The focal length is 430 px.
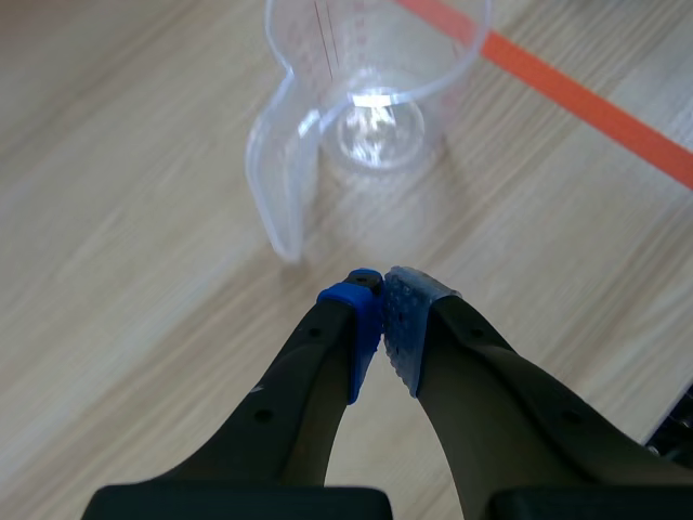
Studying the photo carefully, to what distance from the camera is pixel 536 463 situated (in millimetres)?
65

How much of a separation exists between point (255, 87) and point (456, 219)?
15.7 cm

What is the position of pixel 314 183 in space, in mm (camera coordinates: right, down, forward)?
(-21, -50, 249)

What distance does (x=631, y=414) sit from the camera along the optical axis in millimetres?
195

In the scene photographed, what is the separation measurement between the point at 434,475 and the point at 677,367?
0.413 ft

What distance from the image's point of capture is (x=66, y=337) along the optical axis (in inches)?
9.28

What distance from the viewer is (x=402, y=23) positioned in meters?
0.279

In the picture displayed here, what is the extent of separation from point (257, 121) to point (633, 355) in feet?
0.807

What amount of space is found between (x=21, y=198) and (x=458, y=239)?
0.895 feet

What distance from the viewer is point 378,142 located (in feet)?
0.828

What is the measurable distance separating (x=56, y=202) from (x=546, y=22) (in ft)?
1.081

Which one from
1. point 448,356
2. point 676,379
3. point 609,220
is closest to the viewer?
point 448,356

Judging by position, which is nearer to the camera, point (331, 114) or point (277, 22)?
point (331, 114)

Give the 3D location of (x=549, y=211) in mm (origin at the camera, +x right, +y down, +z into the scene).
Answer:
(108, -31, 229)

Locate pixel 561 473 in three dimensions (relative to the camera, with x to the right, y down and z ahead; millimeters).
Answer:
(30, 29, 60)

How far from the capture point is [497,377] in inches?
3.02

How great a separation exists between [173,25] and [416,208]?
0.225 meters

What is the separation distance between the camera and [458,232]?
231 mm

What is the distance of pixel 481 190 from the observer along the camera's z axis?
23.7cm

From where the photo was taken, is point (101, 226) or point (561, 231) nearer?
point (561, 231)

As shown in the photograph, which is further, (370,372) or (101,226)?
(101,226)

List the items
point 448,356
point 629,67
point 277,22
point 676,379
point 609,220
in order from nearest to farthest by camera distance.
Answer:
point 448,356 < point 676,379 < point 609,220 < point 629,67 < point 277,22

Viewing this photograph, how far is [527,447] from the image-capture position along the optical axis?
6.7 centimetres
